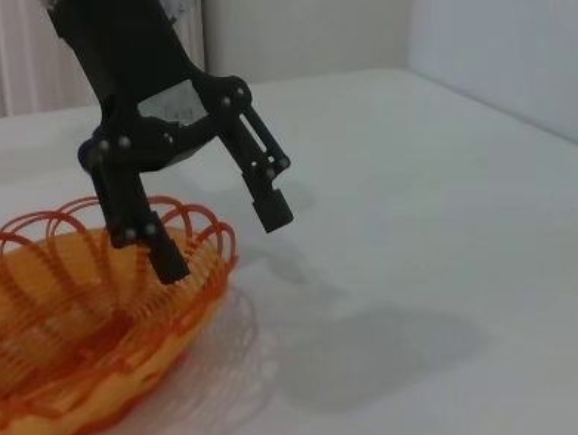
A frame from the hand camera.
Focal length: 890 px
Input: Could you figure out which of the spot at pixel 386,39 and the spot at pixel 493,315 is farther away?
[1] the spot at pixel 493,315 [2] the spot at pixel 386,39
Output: 2
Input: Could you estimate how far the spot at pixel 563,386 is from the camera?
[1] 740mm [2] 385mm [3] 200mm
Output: 2
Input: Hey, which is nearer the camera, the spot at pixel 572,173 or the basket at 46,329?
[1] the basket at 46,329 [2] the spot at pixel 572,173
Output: 1
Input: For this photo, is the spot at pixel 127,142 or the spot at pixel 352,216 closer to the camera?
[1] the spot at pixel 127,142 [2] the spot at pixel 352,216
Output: 1
